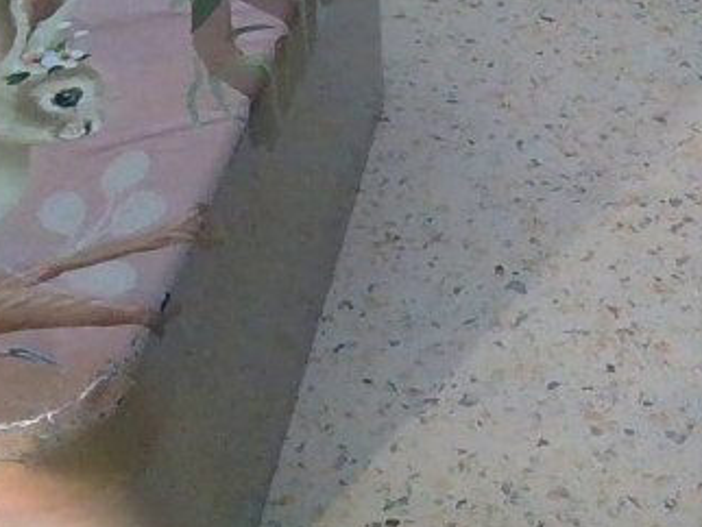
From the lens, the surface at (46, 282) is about 114 mm away.
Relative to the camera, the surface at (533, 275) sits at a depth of 217 mm.
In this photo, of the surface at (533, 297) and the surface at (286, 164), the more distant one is the surface at (533, 297).
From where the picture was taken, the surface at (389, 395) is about 198 mm away.
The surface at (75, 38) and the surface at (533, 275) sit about 123 mm from each other.
